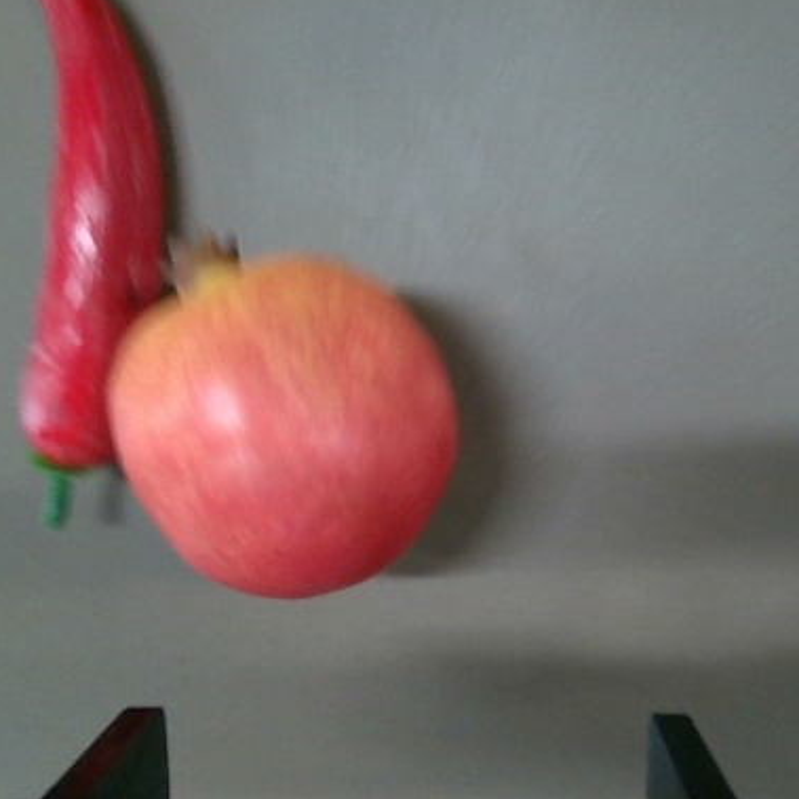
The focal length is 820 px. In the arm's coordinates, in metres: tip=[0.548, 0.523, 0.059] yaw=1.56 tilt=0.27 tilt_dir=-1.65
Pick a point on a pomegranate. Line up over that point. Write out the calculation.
Pomegranate: at (283, 399)
Spot straight below the gripper: (493, 624)
Offset right in the picture ≈ -0.024 m
Offset up in the picture ≈ 0.067 m
Picture right, in the arm's axes = (cos(yaw), sin(yaw)) = (cos(1.56), sin(1.56)) = (0.011, 1.000)
Picture up, in the arm's axes = (-sin(yaw), cos(yaw)) = (-1.000, 0.011)
Move = offset right × picture right + offset up × picture up = -0.024 × (0.011, 1.000) + 0.067 × (-1.000, 0.011) = (-0.067, -0.023) m
Goal = tip + move = (0.548, 0.523) + (-0.067, -0.023) = (0.481, 0.500) m
Length of the move = √((-0.067)² + (-0.023)²) = 0.071 m
Lined up already (within 0.02 m)? 0.071 ≥ 0.02, so no
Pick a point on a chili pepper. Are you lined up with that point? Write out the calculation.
Chili pepper: at (106, 209)
Spot straight below the gripper: (493, 624)
Offset right in the picture ≈ -0.097 m
Offset up in the picture ≈ 0.114 m
Picture right, in the arm's axes = (cos(yaw), sin(yaw)) = (cos(1.56), sin(1.56)) = (0.011, 1.000)
Picture up, in the arm's axes = (-sin(yaw), cos(yaw)) = (-1.000, 0.011)
Move = offset right × picture right + offset up × picture up = -0.097 × (0.011, 1.000) + 0.114 × (-1.000, 0.011) = (-0.115, -0.096) m
Goal = tip + move = (0.548, 0.523) + (-0.115, -0.096) = (0.433, 0.427) m
Length of the move = √((-0.115)² + (-0.096)²) = 0.150 m
Lined up (within 0.02 m)? 0.150 ≥ 0.02, so no
